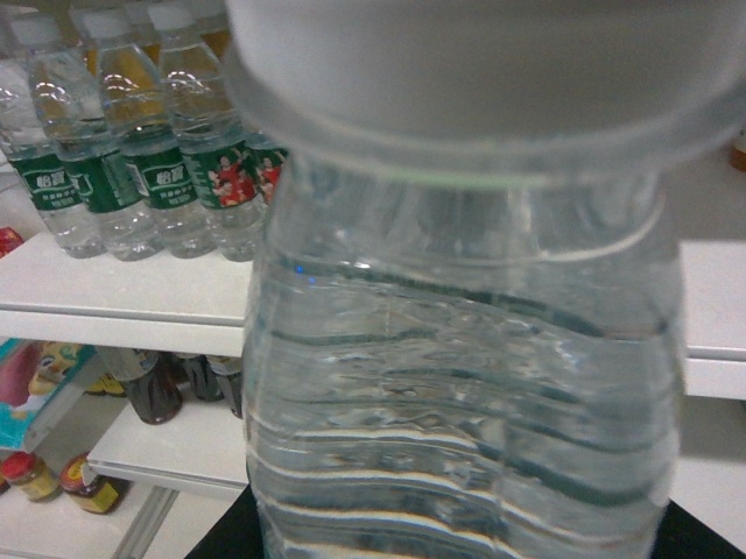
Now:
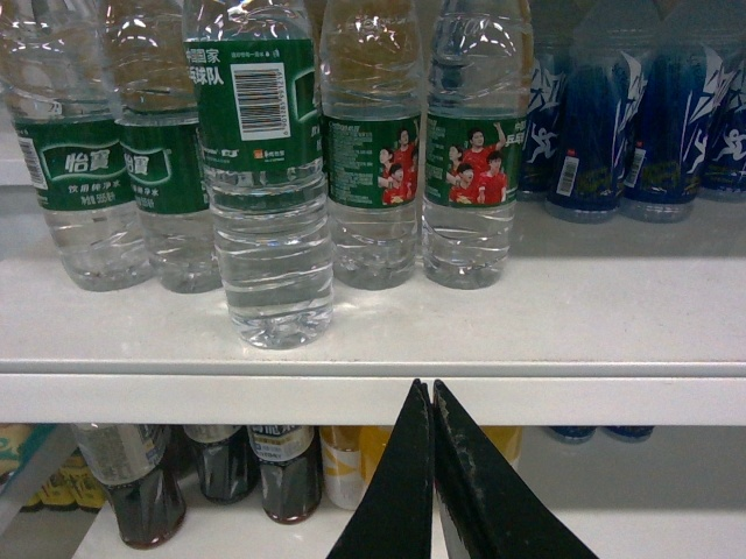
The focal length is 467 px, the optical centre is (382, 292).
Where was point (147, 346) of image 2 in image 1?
[87, 297]
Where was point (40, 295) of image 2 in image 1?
[48, 260]
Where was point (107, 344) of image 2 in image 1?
[67, 294]
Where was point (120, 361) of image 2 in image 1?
[69, 306]
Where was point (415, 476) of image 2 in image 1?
on the gripper
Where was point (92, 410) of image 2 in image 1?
[59, 333]
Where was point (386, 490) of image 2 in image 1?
on the gripper
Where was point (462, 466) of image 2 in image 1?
on the gripper
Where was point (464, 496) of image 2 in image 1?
on the gripper
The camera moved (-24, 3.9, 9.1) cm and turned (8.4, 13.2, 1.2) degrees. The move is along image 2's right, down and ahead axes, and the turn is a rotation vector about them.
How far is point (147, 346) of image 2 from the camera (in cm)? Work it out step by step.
In image 1: (87, 297)
Lens distortion: small
With the camera's turn undone = (87, 297) rotated by (-8.4, -13.2, -1.2) degrees = (-99, 384)
Disparity in x = -99 - 147 = -246 px
Pixels from centre = -99 - 382 = -481 px
Depth = (focal length * move right - pixels from centre * move ahead) / disparity = (467 * (-24) - (-481) * 9.1) / (-246) = (-11208 - (-4377.1)) / (-246) = -6830.9 / (-246) = 27.8 cm
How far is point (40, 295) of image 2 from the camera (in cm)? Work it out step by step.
In image 1: (48, 260)
Lens distortion: small
With the camera's turn undone = (48, 260) rotated by (-8.4, -13.2, -1.2) degrees = (-152, 339)
Disparity in x = -152 - 40 = -192 px
Pixels from centre = -152 - 382 = -534 px
Depth = (focal length * move right - pixels from centre * move ahead) / disparity = (467 * (-24) - (-534) * 9.1) / (-192) = (-11208 - (-4859.4)) / (-192) = -6348.6 / (-192) = 33.1 cm
